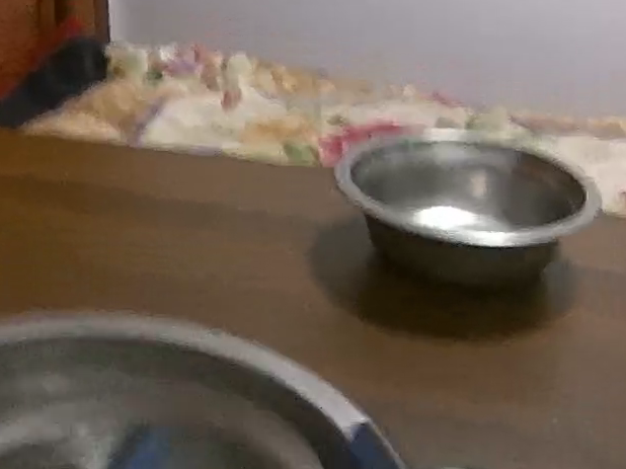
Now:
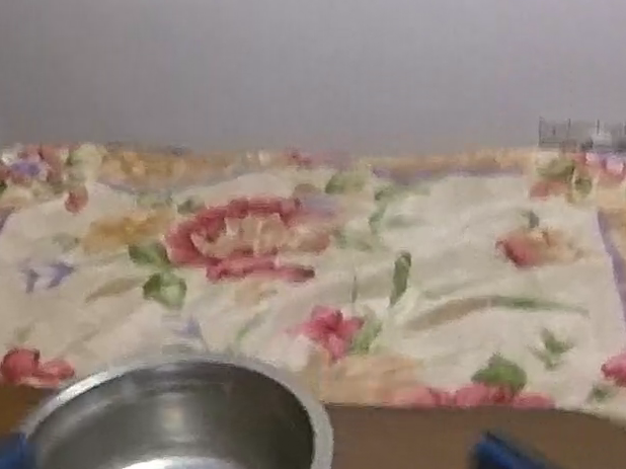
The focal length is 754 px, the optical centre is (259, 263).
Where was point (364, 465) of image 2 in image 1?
[594, 243]
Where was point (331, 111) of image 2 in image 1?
[460, 70]
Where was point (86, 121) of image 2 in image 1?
[222, 42]
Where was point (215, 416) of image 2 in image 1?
[489, 184]
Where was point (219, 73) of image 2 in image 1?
[359, 16]
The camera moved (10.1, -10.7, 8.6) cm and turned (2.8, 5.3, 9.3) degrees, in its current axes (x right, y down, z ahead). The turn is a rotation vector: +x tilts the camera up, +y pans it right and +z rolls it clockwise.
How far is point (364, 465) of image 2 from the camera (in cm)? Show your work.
Same point in image 1: (594, 243)
Lens distortion: too large to triangulate
Depth by eye ~ 31.8 cm
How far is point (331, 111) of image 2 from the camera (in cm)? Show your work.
Same point in image 1: (460, 70)
Lens distortion: too large to triangulate
Depth by eye ~ 208.8 cm
